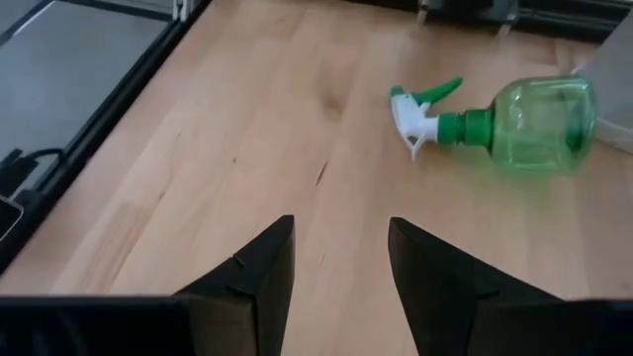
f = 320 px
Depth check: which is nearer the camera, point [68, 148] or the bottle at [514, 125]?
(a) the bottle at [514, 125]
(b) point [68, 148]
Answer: (a)
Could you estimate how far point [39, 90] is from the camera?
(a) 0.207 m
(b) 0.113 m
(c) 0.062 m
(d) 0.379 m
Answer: (d)
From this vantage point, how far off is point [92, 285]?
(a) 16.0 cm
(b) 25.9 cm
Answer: (b)
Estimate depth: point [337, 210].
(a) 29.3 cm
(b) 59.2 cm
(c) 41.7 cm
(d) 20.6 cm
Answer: (a)
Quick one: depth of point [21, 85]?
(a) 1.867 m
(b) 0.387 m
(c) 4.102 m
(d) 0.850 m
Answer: (b)
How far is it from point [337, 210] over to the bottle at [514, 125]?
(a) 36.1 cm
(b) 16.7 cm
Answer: (b)
